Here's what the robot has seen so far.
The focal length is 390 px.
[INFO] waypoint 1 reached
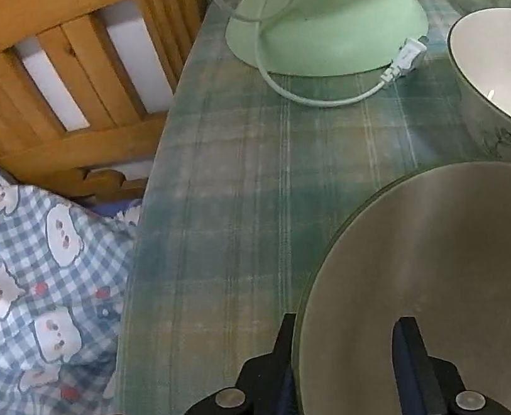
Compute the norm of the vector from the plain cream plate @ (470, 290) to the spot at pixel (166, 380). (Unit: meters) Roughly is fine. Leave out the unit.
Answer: 0.14
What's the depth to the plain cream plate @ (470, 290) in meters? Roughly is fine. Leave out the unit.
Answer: 0.12
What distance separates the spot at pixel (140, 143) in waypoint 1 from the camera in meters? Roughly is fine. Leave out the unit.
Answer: 0.60
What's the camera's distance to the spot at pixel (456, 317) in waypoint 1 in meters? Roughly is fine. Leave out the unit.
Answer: 0.13
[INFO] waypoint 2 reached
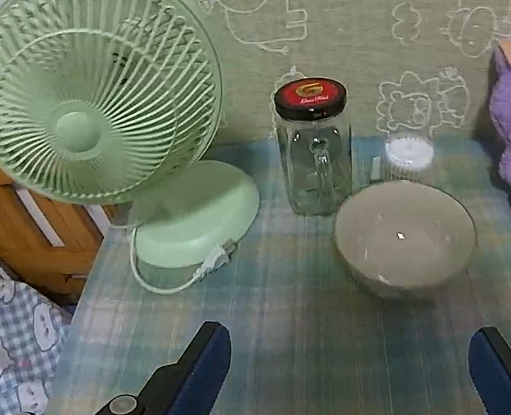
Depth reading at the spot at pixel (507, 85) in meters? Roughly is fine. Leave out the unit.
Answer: 0.36
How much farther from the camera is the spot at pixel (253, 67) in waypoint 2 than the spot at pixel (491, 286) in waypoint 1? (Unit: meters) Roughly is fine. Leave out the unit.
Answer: 0.35
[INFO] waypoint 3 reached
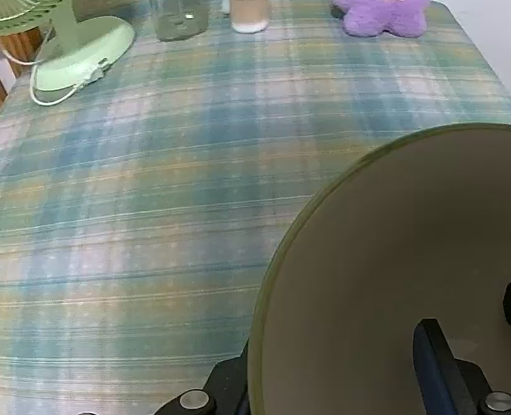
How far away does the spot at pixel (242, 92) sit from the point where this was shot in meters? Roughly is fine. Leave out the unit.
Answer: 0.42
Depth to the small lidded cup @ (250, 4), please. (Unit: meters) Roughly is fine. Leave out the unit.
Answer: 0.47
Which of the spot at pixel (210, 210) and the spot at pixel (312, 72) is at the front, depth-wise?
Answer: spot at pixel (210, 210)
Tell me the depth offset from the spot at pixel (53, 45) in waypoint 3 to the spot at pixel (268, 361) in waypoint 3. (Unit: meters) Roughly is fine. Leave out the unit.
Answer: -0.43
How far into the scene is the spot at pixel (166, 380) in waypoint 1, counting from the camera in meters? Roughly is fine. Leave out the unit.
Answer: 0.17
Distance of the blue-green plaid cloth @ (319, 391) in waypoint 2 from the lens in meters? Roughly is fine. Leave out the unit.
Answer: 0.30
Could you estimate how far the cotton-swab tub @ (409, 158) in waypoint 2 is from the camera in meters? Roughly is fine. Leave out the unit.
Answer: 0.38
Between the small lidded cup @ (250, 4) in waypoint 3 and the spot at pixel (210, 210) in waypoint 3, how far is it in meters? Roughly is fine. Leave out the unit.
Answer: 0.30
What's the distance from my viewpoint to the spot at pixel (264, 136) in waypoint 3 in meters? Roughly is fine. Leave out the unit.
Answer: 0.38
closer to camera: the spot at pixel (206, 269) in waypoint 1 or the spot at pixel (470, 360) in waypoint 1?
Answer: spot at pixel (470, 360) in waypoint 1
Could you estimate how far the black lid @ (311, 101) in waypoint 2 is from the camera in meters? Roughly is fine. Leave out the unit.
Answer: 0.36
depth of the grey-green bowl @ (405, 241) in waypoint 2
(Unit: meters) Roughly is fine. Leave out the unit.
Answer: 0.35
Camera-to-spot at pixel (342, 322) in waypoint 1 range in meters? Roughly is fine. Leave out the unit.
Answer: 0.11
